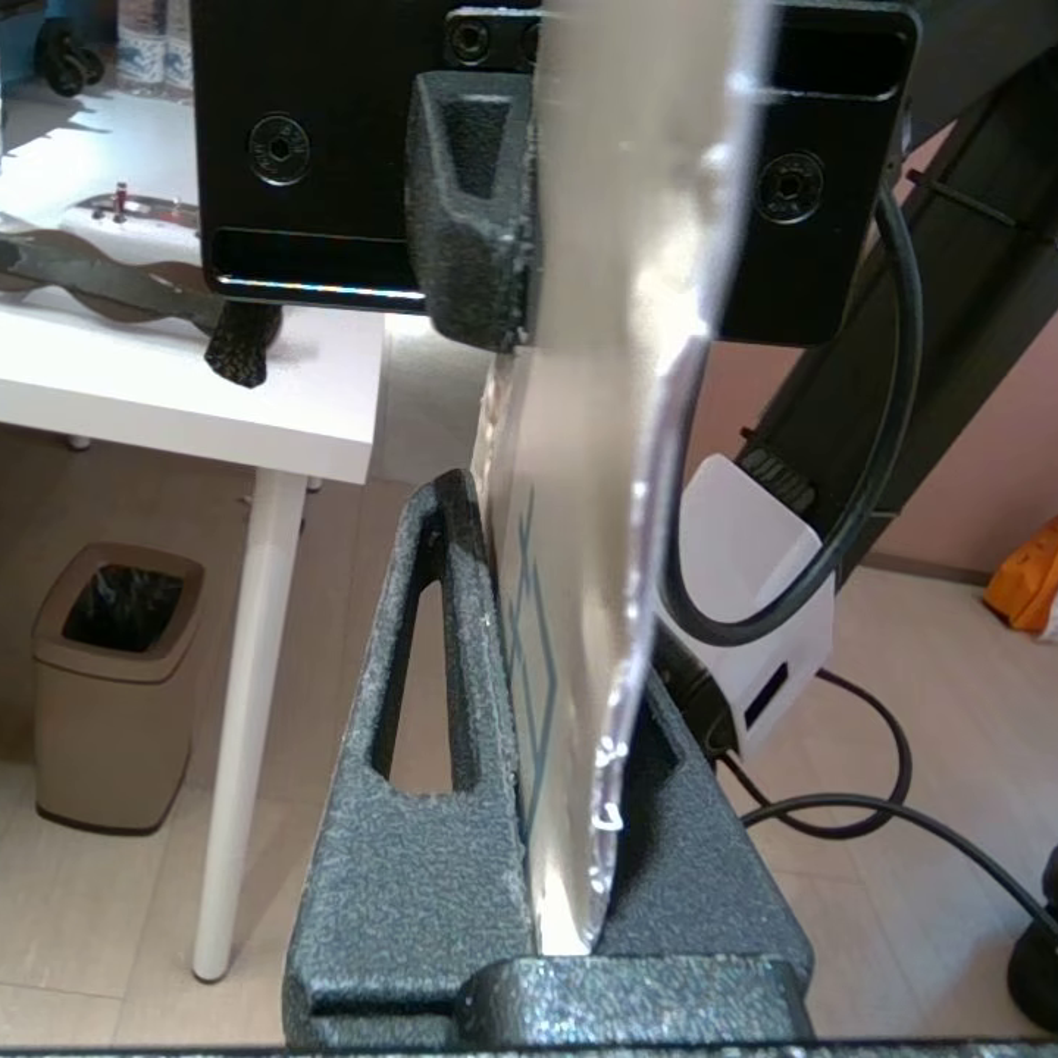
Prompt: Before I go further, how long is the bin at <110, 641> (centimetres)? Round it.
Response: Approx. 35 centimetres

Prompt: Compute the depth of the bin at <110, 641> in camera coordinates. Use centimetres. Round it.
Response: Approx. 110 centimetres

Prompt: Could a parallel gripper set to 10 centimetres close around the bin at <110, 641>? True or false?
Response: False

